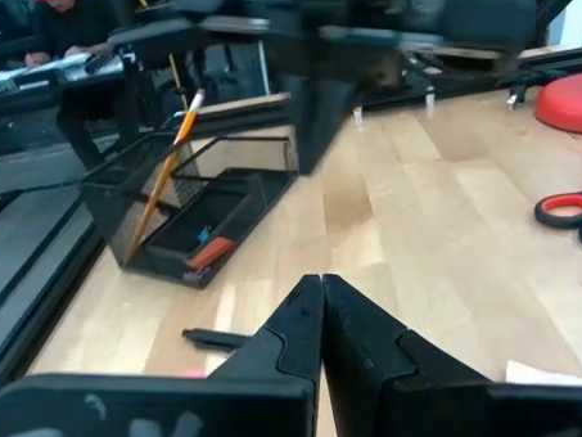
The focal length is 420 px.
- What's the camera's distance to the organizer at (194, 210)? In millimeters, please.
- About 421 millimeters
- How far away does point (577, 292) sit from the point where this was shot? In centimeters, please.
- About 29.3 centimeters
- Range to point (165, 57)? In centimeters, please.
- About 94.9 centimeters
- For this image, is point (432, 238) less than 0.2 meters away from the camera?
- No
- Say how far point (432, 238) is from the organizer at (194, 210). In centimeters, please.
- About 22.9 centimeters
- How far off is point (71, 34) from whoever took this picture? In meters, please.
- About 2.151 meters
